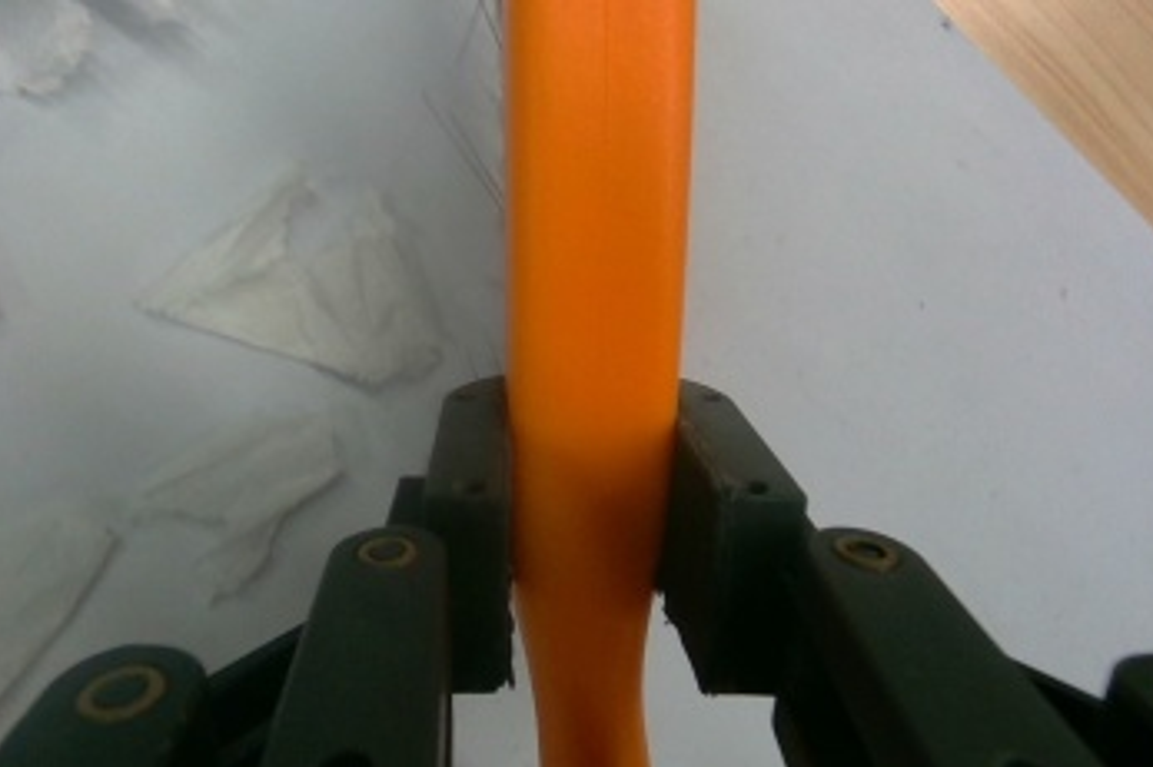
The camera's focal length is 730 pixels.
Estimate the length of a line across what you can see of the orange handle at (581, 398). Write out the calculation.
Real size ≈ 2.0 cm
Edges: (513, 398), (676, 398)
Apparent size = 676 − 513 = 163 px
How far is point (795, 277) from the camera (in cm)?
18.5
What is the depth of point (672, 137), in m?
0.08
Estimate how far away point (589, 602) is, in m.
0.09
